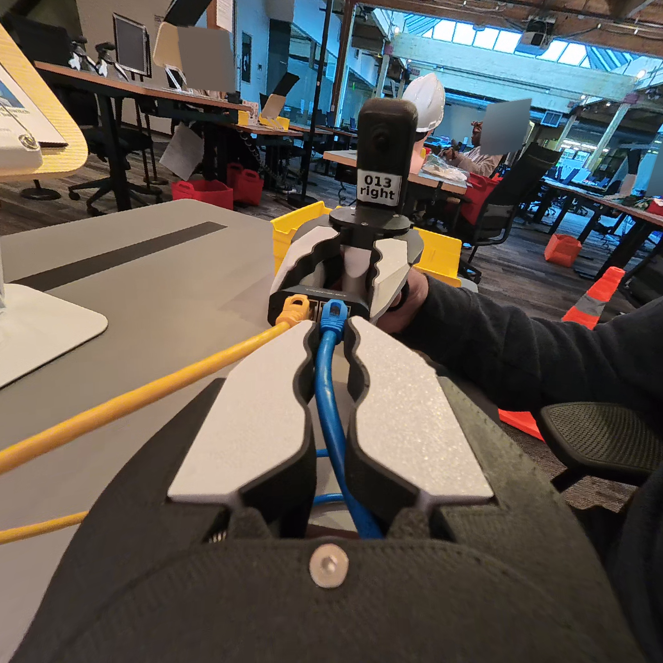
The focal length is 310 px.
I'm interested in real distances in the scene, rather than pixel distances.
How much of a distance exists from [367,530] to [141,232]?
679 millimetres

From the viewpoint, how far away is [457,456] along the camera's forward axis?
0.069m

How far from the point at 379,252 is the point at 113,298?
364mm

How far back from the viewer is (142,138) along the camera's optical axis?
249.6 centimetres

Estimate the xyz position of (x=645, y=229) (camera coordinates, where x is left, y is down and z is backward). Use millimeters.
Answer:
(-3202, -1035, -3261)

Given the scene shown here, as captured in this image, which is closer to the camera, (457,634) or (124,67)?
(457,634)

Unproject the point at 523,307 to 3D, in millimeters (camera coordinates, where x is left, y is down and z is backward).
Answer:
(-1574, -197, -2594)

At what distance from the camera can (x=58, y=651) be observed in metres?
0.041

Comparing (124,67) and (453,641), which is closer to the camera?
(453,641)

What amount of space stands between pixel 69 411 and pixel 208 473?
0.283 meters

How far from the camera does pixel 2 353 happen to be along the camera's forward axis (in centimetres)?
29.9

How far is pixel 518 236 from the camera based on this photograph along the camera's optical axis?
4917 mm

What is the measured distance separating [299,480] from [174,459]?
0.028 metres

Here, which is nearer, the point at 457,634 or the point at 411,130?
the point at 457,634

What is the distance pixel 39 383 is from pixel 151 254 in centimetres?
31.0

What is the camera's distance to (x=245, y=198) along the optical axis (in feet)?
11.254

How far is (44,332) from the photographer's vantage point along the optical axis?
33.3cm

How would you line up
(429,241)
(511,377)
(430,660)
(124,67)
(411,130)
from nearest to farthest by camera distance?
(430,660)
(411,130)
(511,377)
(429,241)
(124,67)

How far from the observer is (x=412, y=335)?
0.361 metres

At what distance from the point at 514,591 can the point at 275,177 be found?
418.1 cm

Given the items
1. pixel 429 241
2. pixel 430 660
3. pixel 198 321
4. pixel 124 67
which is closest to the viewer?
pixel 430 660

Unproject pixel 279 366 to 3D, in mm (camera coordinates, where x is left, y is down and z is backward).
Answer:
(16, 11, -97)

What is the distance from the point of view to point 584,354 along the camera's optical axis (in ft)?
1.120
